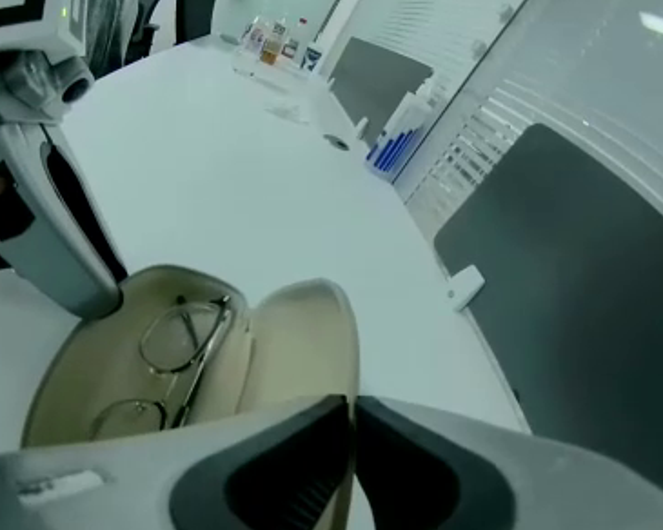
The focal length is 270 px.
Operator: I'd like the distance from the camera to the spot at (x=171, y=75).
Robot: roughly 474 mm
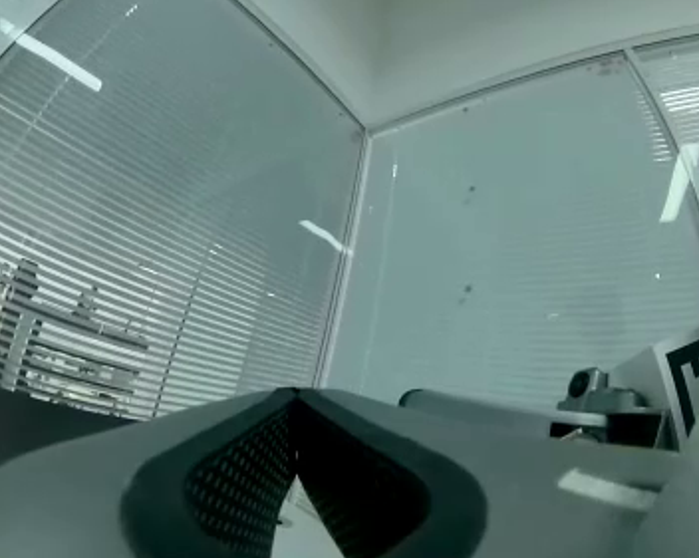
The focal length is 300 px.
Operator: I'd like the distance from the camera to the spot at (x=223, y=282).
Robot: roughly 810 mm
